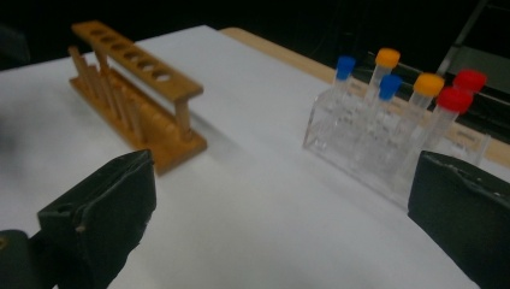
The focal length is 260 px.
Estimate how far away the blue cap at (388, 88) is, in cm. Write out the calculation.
True span: about 2.3 cm
Edges: (385, 100), (393, 75)
Apparent span = sqrt((393 - 385)^2 + (100 - 75)^2) = 26 px
Depth = focal length * true span / apparent span = 260 * 2.3 / 26 = 23.0 cm
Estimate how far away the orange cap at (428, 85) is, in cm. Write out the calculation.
True span: about 2.1 cm
Edges: (424, 94), (434, 73)
Apparent span = sqrt((434 - 424)^2 + (94 - 73)^2) = 23 px
Depth = focal length * true span / apparent span = 260 * 2.1 / 23 = 23.7 cm
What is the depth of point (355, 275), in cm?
21.8
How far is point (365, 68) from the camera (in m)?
1.944
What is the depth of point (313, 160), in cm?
31.5
